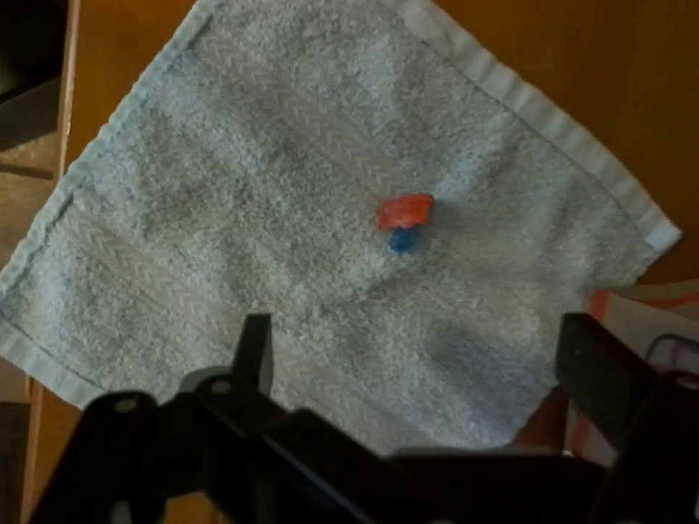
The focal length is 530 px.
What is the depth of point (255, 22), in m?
0.21
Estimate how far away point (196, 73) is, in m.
0.21
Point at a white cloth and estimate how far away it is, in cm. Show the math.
Position in the image: (211, 181)
Edge pixels: (119, 104), (528, 419)
Span in the image = √((528 − 119)² + (419 − 104)²) = 516 px
Physical span ≈ 23.6 cm
Distance = focal length × physical span ÷ span in the image = 530 × 23.6 ÷ 516 = 24.2 cm
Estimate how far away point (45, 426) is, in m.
0.24
